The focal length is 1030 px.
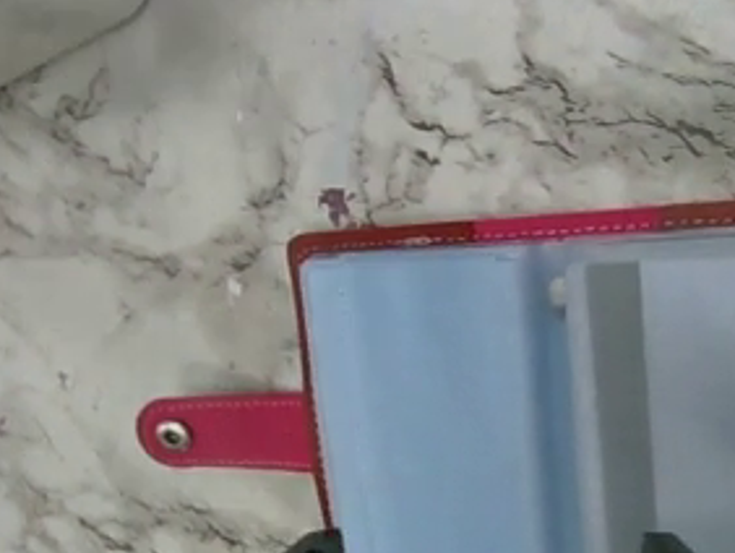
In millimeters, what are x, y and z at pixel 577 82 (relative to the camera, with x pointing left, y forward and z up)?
(-42, 205, 38)

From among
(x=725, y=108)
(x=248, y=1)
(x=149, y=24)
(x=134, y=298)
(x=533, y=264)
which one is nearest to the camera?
(x=725, y=108)

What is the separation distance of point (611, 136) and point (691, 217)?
0.024 metres

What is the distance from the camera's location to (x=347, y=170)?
25.2 cm

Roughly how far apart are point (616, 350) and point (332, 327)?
0.077 m

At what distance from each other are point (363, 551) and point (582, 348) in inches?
3.34

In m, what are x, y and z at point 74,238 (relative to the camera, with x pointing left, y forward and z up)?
(0.089, 0.339, 0.010)

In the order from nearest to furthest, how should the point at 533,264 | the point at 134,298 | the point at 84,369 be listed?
the point at 533,264 → the point at 134,298 → the point at 84,369

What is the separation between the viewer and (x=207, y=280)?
0.968 ft

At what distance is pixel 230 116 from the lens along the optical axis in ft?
0.918

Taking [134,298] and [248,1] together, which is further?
[134,298]

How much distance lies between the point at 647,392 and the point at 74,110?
21.1 cm

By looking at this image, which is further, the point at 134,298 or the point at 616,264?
the point at 134,298

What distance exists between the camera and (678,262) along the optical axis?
0.582 ft

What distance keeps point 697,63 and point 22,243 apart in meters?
0.247

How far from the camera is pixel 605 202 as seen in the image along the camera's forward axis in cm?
20.3

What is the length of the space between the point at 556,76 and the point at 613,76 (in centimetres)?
1.3

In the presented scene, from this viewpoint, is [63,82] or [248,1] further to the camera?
[63,82]

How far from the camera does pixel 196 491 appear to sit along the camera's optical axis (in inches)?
12.30

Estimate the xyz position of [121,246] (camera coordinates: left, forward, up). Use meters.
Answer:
(0.071, 0.322, 0.008)

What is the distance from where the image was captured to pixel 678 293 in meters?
0.178

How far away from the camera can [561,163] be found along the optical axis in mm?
210

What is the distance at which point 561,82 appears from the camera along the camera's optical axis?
0.682 ft
